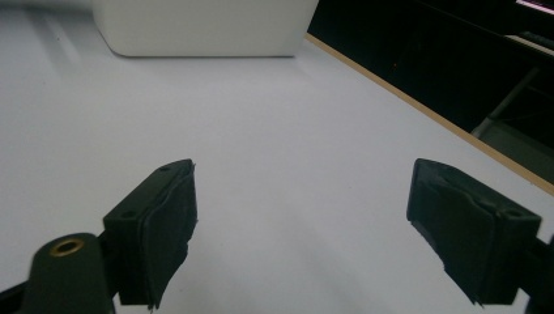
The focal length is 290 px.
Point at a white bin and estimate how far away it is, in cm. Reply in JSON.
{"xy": [149, 28], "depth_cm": 29.3}
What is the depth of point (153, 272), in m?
0.065
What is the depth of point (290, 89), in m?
0.357
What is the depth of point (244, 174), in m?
0.220
